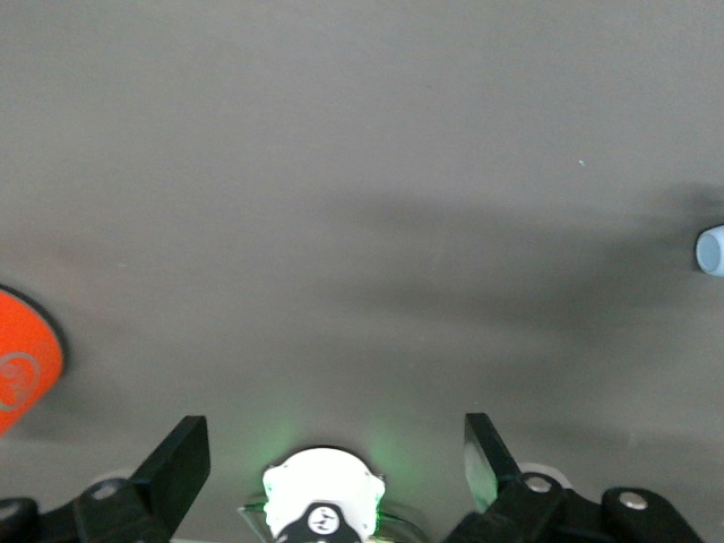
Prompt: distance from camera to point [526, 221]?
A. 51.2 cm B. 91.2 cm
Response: A.

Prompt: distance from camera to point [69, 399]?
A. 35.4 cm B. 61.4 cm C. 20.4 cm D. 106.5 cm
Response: B.

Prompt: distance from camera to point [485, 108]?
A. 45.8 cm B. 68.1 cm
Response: A.

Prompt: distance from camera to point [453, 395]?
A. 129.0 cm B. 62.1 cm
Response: B.

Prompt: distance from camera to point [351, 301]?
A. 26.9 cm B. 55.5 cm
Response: B.

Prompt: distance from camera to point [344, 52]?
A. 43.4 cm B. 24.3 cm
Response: A.

